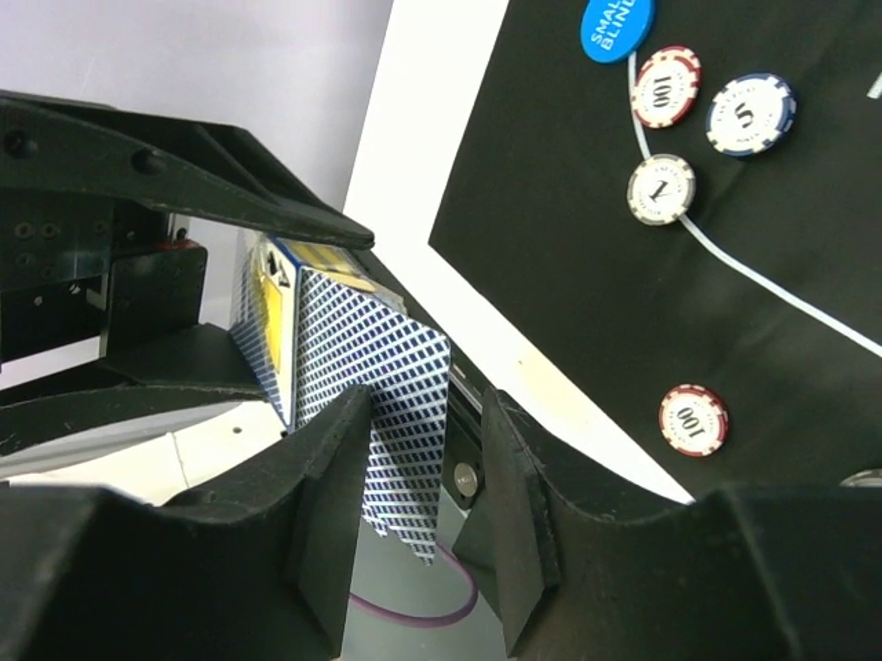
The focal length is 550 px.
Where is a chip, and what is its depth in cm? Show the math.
Location: (693, 416)
Edge pixels: (693, 384), (693, 456)
Size in pixels = 456 − 384 = 72 px
Real size ≈ 4.2 cm
Depth = focal length × real size ÷ size in pixels = 550 × 4.2 ÷ 72 = 32.1 cm
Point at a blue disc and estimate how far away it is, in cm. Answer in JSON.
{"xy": [616, 26], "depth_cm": 33.6}
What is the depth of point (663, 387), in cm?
33.8
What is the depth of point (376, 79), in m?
0.565
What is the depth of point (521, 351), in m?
0.436
